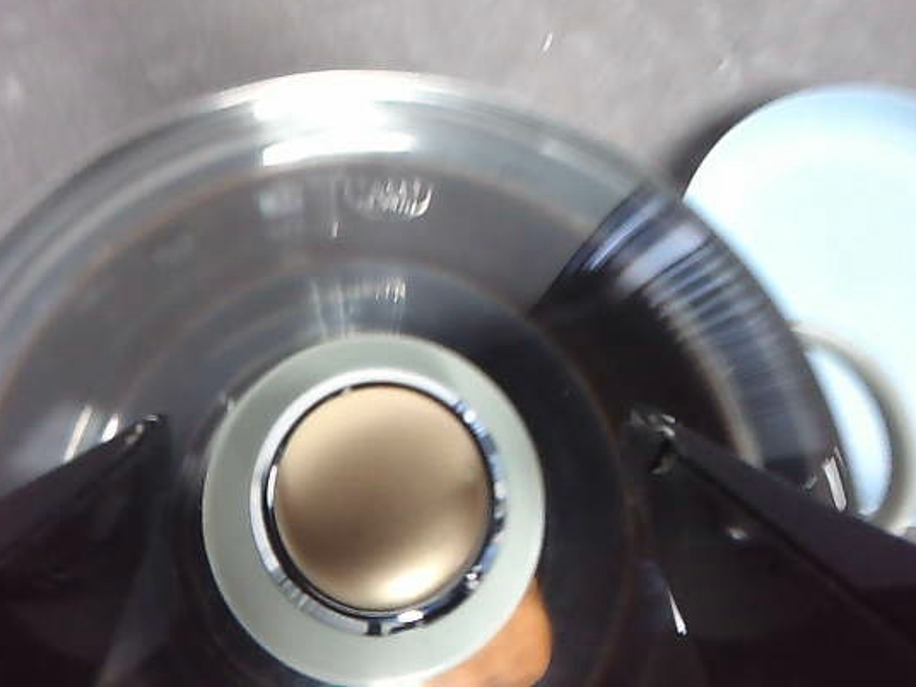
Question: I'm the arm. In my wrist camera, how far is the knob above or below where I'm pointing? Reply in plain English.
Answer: In the wrist view, the vertical jog that puts the tool tip in line with the knob is 1.6 cm down.

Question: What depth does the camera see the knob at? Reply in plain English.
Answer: In this image, the depth of the knob is roughly 14.0 cm.

